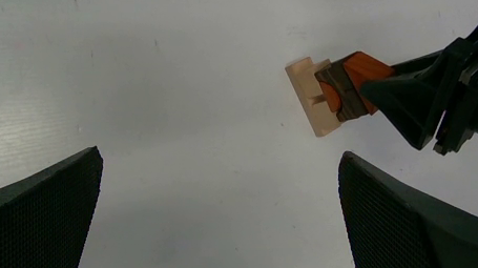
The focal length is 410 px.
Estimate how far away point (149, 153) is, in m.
0.399
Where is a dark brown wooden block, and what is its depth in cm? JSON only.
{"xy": [338, 89], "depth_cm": 42.0}
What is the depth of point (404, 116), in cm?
35.0
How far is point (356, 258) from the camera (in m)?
0.125
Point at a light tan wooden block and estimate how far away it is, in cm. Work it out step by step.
Position in the image: (310, 96)
Opposite edges: (303, 58), (336, 128)
Span in the image = √((336 − 303)² + (128 − 58)²) = 77 px
True span ≈ 8.9 cm
Distance = focal length × true span / span in the image = 410 × 8.9 / 77 = 47.4 cm
